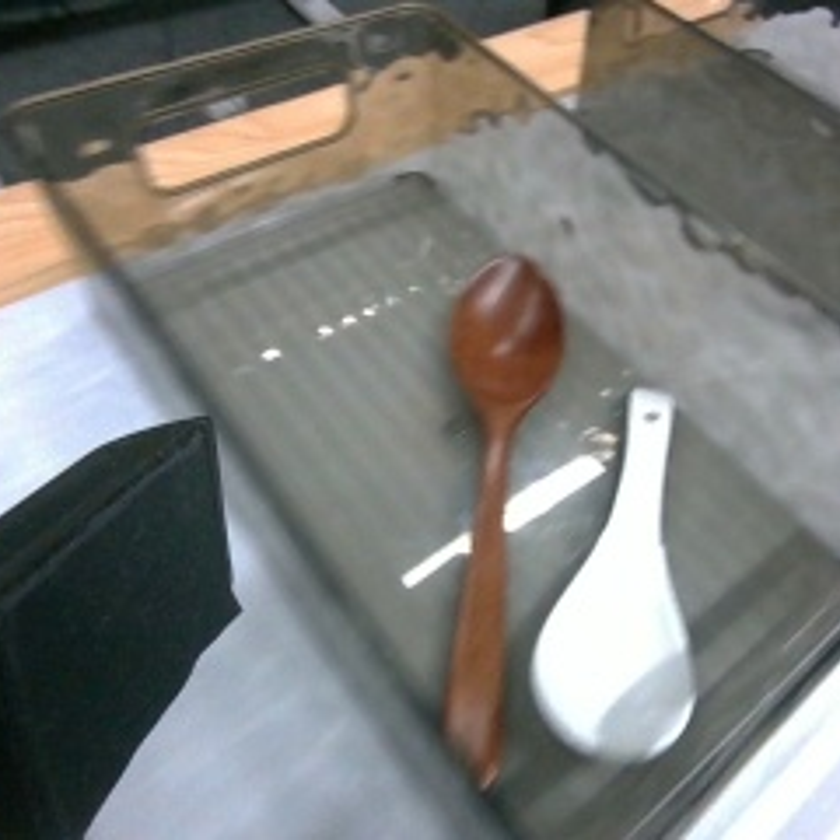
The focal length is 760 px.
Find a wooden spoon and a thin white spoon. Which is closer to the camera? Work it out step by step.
Wooden spoon: at (509, 313), depth ≈ 26.3 cm
Thin white spoon: at (610, 659), depth ≈ 20.2 cm
Comparison: 20.2 < 26.3
Closer to the camera: thin white spoon
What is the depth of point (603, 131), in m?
0.369
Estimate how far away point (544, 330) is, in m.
0.266
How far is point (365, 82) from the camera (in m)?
0.297
